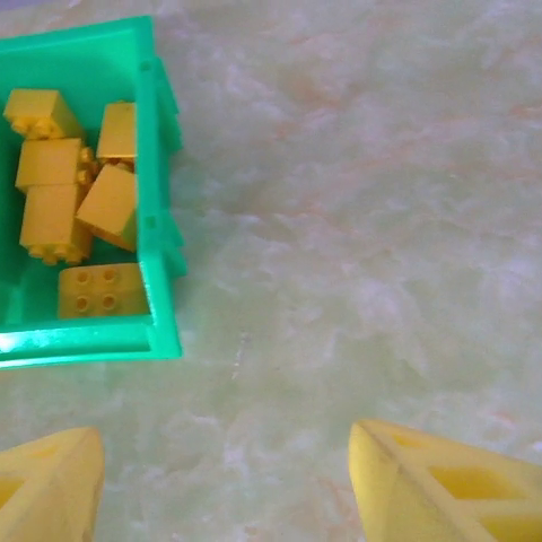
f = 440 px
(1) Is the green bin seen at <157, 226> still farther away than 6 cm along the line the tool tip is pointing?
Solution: yes
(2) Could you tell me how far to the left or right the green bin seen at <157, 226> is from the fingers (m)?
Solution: 0.029 m to the left
